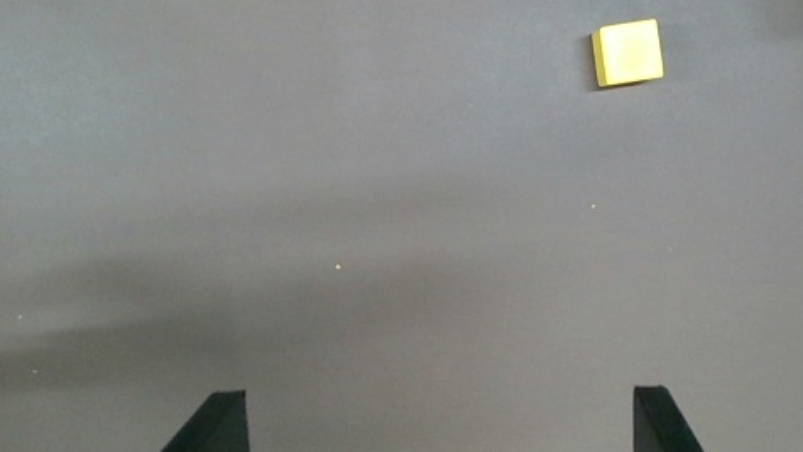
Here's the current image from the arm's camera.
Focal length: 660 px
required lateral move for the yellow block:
Right
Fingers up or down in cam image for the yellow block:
Up
